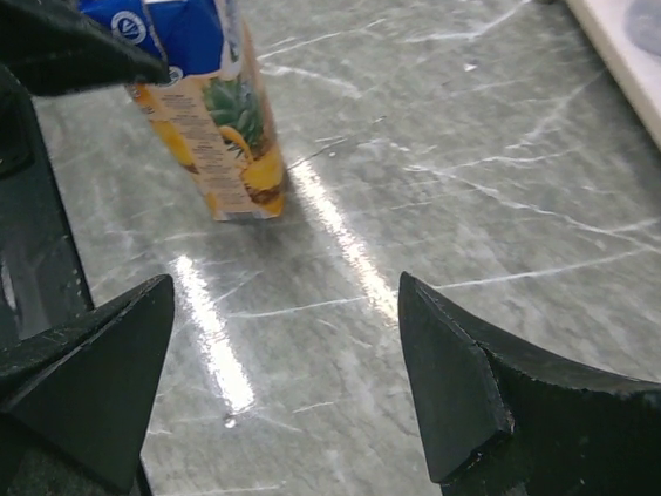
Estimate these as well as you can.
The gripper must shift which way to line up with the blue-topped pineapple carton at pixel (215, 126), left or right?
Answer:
left
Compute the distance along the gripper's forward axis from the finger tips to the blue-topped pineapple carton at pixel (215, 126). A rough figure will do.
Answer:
15 cm
